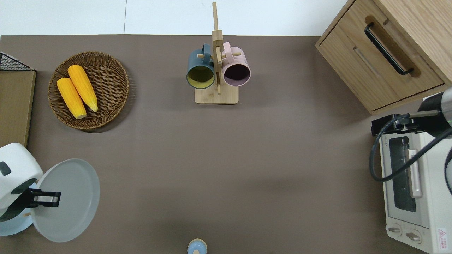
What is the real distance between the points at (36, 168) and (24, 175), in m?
0.02
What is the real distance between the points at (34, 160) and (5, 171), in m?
0.04
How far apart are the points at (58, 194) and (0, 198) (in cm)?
13.1
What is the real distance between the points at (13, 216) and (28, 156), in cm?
11.3
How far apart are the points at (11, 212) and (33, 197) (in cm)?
4.3
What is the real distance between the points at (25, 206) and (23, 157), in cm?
10.5
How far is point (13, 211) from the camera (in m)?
0.38
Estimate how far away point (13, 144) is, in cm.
36.4
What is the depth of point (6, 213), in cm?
37.3
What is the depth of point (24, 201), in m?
0.40
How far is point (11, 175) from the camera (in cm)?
34.4
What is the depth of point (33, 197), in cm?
42.1
